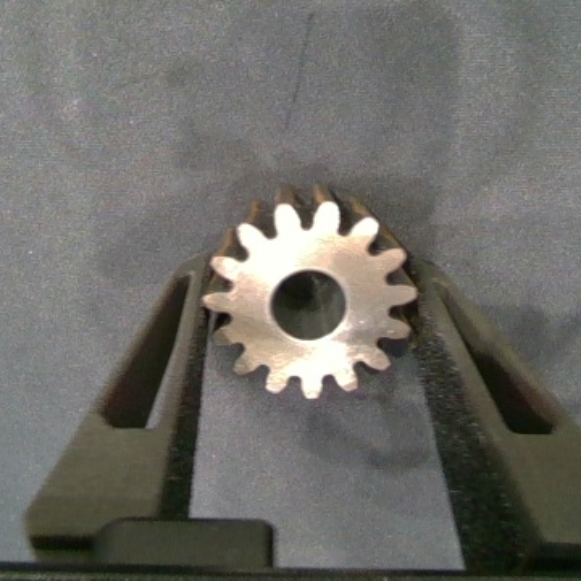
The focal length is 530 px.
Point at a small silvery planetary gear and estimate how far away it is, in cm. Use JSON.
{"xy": [309, 299], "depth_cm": 12.4}
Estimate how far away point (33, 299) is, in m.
0.133
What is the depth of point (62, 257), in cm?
12.9
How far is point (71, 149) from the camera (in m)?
0.120
